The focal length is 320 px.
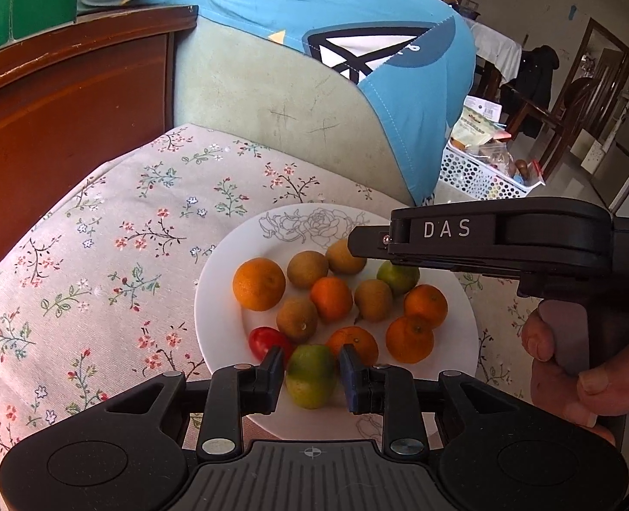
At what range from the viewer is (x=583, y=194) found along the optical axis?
2.135 meters

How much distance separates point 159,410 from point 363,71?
0.963 feet

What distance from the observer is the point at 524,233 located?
3.23 inches

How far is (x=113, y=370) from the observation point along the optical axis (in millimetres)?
162

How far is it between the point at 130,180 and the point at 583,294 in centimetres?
34.5

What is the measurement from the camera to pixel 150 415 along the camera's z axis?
0.067m

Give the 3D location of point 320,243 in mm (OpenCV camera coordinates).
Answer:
(5, -10, 263)

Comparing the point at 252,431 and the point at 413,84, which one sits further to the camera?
the point at 413,84

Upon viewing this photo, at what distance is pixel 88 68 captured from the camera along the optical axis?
7.91 inches

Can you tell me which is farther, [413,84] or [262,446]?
[413,84]

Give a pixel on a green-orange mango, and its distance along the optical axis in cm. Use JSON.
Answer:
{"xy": [311, 376], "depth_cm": 15.9}

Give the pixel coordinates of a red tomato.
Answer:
(266, 342)

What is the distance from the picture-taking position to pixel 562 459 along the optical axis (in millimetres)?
41

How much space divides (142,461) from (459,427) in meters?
0.073

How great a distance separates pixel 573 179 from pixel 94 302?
11.707ft

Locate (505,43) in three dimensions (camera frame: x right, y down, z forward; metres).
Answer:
(1.296, -1.479, 1.562)

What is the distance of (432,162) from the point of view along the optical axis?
29.7 cm

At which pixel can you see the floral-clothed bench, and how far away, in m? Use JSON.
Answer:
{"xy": [111, 253], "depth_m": 0.220}

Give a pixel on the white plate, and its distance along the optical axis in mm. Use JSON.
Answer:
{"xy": [223, 318], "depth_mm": 193}

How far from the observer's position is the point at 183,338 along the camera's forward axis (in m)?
0.189
